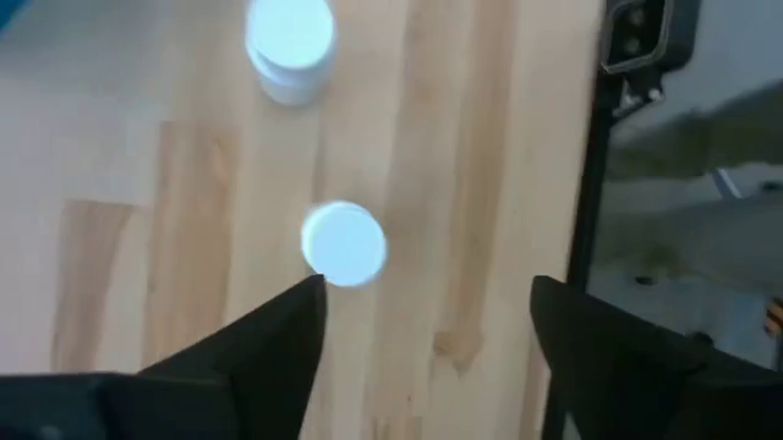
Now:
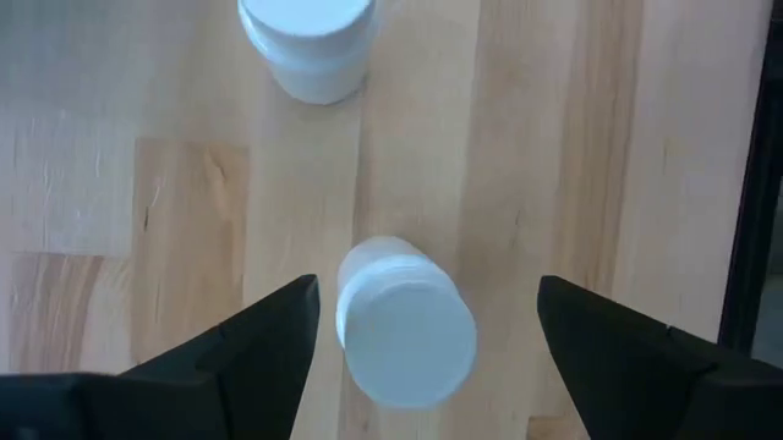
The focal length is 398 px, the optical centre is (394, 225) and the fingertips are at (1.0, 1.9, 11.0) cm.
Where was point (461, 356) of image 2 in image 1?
[375, 255]
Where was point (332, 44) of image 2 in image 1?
[307, 72]
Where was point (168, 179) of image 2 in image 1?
[182, 152]
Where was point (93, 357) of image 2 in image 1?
[119, 283]
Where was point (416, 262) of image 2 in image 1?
[351, 203]
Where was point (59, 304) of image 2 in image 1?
[95, 240]
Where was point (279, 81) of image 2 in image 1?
[265, 89]
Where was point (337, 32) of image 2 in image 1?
[311, 66]
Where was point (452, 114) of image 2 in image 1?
[383, 114]
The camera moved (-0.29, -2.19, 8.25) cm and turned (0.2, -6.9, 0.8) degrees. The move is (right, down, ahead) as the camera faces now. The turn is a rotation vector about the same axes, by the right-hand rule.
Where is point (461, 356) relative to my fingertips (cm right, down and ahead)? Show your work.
In image 1: (375, 255)
Lens distortion: small
Corrected for the turn = (375, 255) rotated by (-0.2, 6.9, -0.8) degrees = (423, 256)
Parallax in y = 256 - 356 = -100 px
Pixels from centre = 256 - 225 = 31 px
Depth = (focal length * move down - pixels from centre * move ahead) / parallax = (398 * (-2.19) - 31 * 8.25) / (-100) = (-871.62 - 255.75) / (-100) = -1127.37 / (-100) = 11.3 cm
Right of the camera = (x - centre x) * depth / focal length = (461 - 394) * 11.3 / 398 = 1.9 cm
Down from the camera = (y - centre y) * depth / focal length = (356 - 225) * 11.3 / 398 = 3.7 cm
From the fingertips = (right, down, depth) - fingertips = (1.9, 3.7, 11.3) - (1.0, 1.9, 11.0) = (0.9, 1.8, 0.3) cm
Between the fingers? no
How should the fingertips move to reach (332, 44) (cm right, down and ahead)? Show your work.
In image 1: (307, 72)
Lens distortion: small
Corrected for the turn = (307, 72) rotated by (-0.2, 6.9, -0.8) degrees = (354, 77)
Parallax in y = 77 - 44 = 33 px
Pixels from centre = 77 - 225 = -148 px
Depth = (focal length * move down - pixels from centre * move ahead) / parallax = (398 * (-2.19) - (-148) * 8.25) / 33 = (-871.62 - (-1221)) / 33 = 349.38 / 33 = 10.6 cm
Right of the camera = (x - centre x) * depth / focal length = (332 - 394) * 10.6 / 398 = -1.7 cm
Down from the camera = (y - centre y) * depth / focal length = (44 - 225) * 10.6 / 398 = -4.8 cm
From the fingertips = (right, down, depth) - fingertips = (-1.7, -4.8, 10.6) - (1.0, 1.9, 11.0) = (-2.7, -6.7, -0.4) cm
Between the fingers? no
